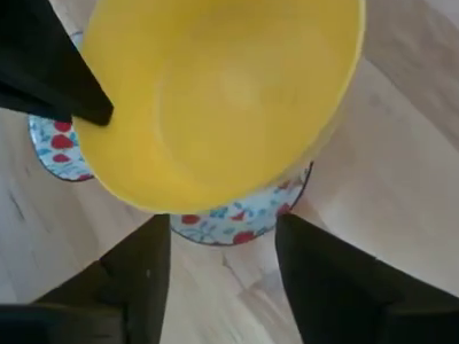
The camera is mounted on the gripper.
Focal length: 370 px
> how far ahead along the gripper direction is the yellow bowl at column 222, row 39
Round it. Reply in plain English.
Ignoring sideways offset, the yellow bowl at column 222, row 39 is ahead of the fingertips along the approach axis by 0.08 m.
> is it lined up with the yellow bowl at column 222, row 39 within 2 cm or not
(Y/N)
N.
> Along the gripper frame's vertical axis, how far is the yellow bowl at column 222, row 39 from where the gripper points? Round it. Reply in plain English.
The gripper's vertical error to the yellow bowl at column 222, row 39, expressed in its own frame, is 0.05 m up.
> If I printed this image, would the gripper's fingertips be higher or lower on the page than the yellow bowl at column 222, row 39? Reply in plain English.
The gripper's fingertips are lower in the image.
